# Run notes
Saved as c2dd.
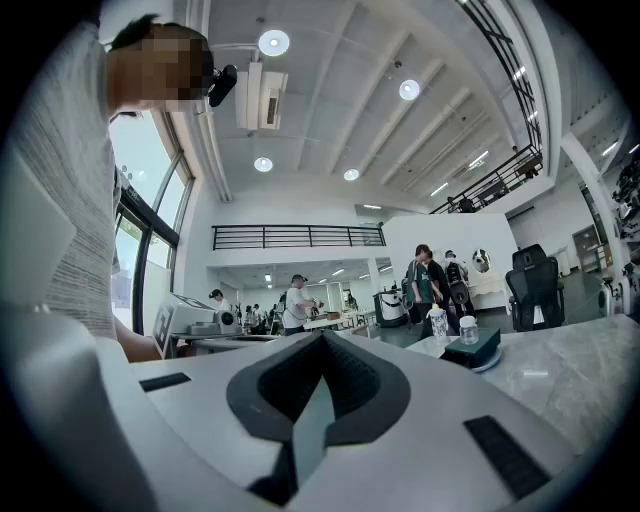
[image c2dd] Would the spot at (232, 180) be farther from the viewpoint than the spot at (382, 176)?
No
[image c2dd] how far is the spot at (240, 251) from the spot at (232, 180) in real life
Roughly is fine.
That's roughly 2.6 m.
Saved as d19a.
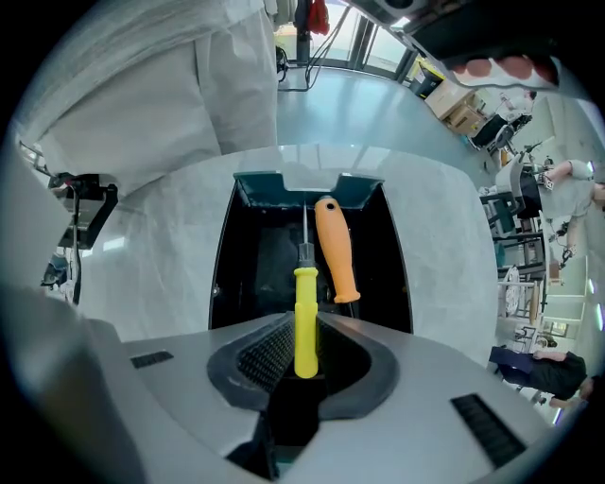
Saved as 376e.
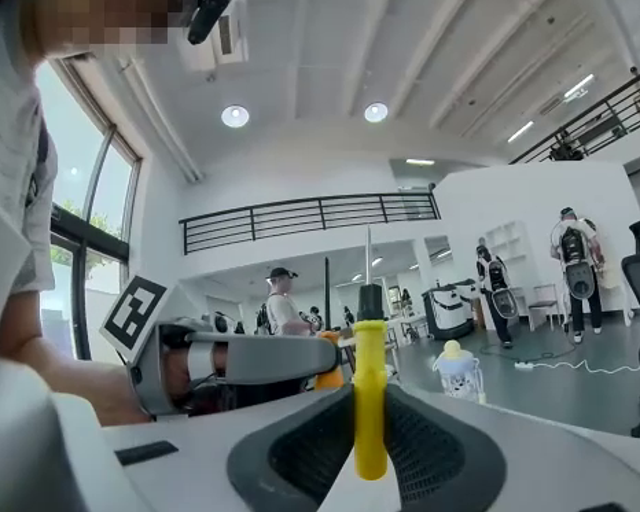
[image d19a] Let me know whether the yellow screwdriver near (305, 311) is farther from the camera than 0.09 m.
Yes
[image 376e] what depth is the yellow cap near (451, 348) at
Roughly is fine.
Its depth is about 0.4 m.
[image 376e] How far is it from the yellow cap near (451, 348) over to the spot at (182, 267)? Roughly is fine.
~4.7 m
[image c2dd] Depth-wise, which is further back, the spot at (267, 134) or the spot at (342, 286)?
The spot at (342, 286) is deeper.
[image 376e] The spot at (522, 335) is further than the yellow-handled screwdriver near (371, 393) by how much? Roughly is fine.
by 1.9 m
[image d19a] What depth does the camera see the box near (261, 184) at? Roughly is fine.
I'd say 0.1 m.
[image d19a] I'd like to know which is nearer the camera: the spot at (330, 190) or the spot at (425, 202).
It's the spot at (330, 190).
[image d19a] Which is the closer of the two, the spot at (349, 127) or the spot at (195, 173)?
The spot at (195, 173) is closer to the camera.
